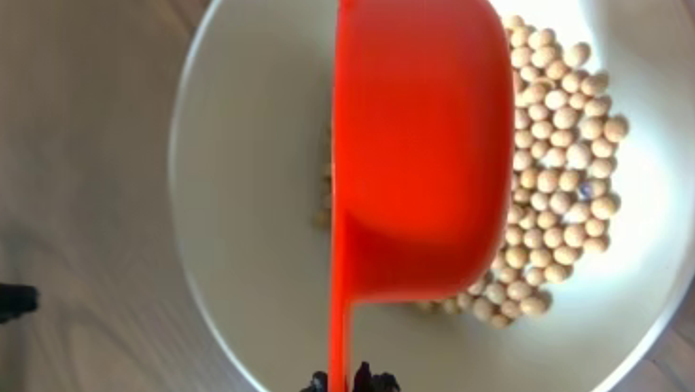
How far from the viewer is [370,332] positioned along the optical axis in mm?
226

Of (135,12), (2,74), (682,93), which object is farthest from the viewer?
(2,74)

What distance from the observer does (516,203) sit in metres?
0.21

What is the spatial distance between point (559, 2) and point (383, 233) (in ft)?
0.46

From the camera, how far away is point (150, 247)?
0.38 m

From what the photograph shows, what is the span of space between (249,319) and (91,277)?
9.46 inches

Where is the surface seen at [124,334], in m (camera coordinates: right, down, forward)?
(-0.143, 0.089, 0.387)

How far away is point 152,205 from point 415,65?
1.029ft

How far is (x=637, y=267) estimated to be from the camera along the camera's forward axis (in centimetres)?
17.6

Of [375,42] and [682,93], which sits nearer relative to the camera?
[375,42]

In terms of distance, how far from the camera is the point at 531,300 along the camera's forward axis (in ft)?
0.68

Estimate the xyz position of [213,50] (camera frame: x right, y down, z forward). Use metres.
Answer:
(-0.047, -0.051, 0.215)

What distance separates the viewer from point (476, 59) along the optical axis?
0.306 ft

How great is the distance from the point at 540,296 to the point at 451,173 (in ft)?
0.44

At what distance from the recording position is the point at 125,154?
0.39 m

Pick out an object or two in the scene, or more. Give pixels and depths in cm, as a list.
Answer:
- scoop (421,131): 8.9 cm
- bowl (260,160): 23.6 cm

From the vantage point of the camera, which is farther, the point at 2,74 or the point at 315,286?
the point at 2,74

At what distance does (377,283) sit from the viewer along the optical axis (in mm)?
92
